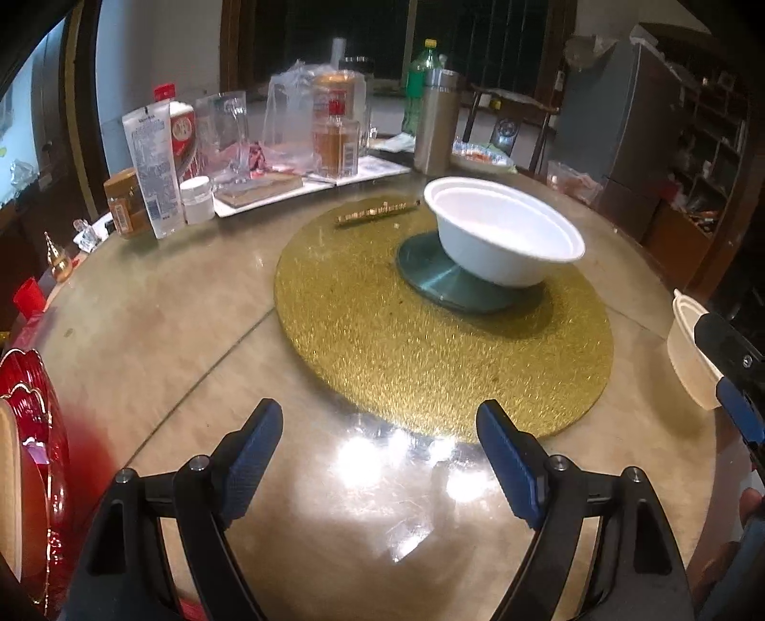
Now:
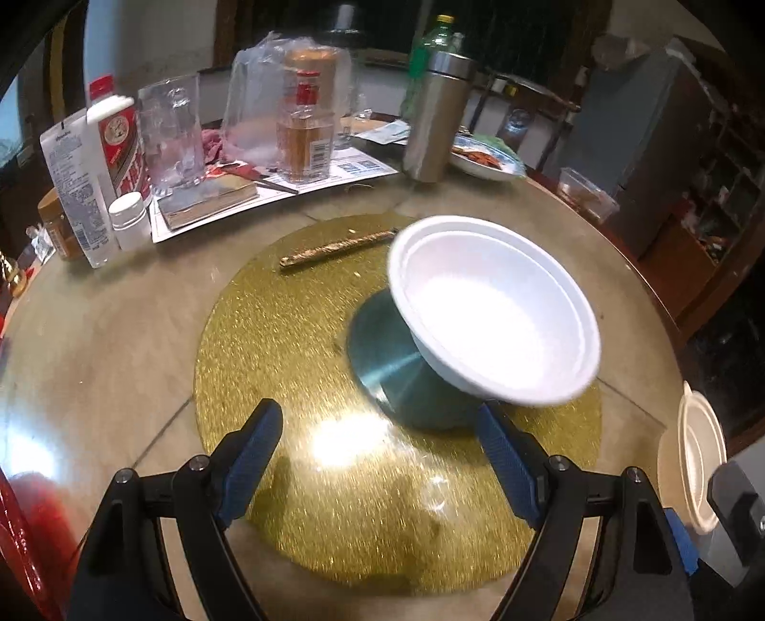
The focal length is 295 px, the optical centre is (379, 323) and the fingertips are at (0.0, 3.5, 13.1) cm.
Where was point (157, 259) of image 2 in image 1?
[218, 234]
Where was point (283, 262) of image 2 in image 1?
[337, 220]
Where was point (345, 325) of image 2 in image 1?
[394, 254]
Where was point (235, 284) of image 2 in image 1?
[299, 237]
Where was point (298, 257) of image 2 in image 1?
[348, 217]
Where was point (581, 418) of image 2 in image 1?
[593, 321]
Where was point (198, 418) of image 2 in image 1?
[282, 325]
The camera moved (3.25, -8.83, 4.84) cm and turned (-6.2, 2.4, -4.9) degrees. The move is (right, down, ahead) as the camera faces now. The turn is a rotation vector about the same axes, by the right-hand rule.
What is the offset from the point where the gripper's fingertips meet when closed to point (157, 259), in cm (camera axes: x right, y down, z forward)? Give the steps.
Same point in image 1: (218, 234)
Lens distortion: significant, but it mostly cancels in the depth
With the camera's turn undone = (218, 234) rotated by (6.2, -2.4, 4.9) degrees = (204, 180)
Parallax in y = 180 - 259 = -79 px
Pixels from centre = 180 - 323 = -143 px
Depth = (focal length * move down - pixels from centre * move ahead) / parallax = (295 * (-8.83) - (-143) * 4.84) / (-79) = (-2604.85 - (-692.12)) / (-79) = -1912.73 / (-79) = 24.2 cm
Right of the camera ≈ -23.6 cm
Down from the camera ≈ -6.8 cm
From the fingertips = (right, down, depth) - fingertips = (-23.6, -6.8, 24.2) - (0.0, 3.5, 13.1) = (-23.6, -10.3, 11.1) cm
Would closing now pinch that exact spot? no
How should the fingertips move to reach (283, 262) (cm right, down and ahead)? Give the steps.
Same point in image 1: (337, 220)
Lens distortion: small
With the camera's turn undone = (337, 220) rotated by (6.2, -2.4, 4.9) degrees = (333, 178)
Parallax in y = 178 - 262 = -84 px
Pixels from centre = 178 - 323 = -145 px
Depth = (focal length * move down - pixels from centre * move ahead) / parallax = (295 * (-8.83) - (-145) * 4.84) / (-84) = (-2604.85 - (-701.8)) / (-84) = -1903.05 / (-84) = 22.7 cm
Right of the camera ≈ -7.8 cm
Down from the camera ≈ -4.9 cm
From the fingertips = (right, down, depth) - fingertips = (-7.8, -4.9, 22.7) - (0.0, 3.5, 13.1) = (-7.8, -8.4, 9.6) cm
Would closing now pinch that exact spot? no
